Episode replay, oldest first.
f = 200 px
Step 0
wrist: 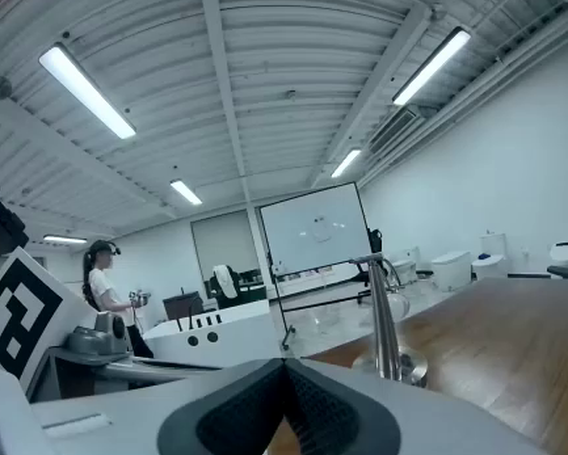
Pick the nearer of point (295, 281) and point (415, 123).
point (415, 123)
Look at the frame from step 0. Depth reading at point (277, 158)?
3.43 meters
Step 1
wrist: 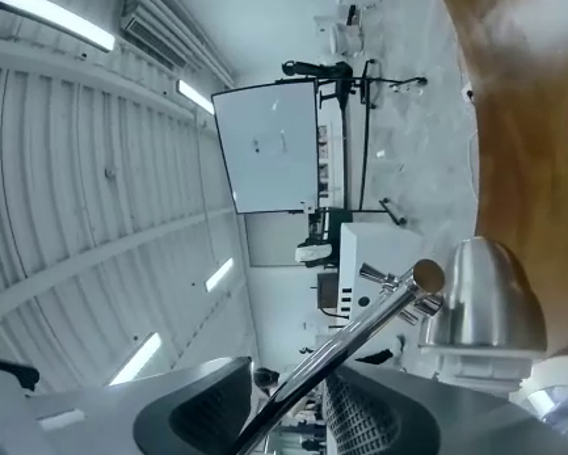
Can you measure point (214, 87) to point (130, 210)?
2.92 meters
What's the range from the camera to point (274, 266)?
4.38 meters
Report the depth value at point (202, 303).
3.07 meters
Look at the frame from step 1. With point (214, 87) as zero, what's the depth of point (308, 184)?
-1.57 meters
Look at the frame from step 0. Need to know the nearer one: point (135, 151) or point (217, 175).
point (135, 151)
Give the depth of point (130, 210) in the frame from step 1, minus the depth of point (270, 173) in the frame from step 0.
-2.04 meters
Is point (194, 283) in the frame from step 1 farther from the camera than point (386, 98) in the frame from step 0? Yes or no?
yes
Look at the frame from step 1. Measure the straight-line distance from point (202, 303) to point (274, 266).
1.81 meters
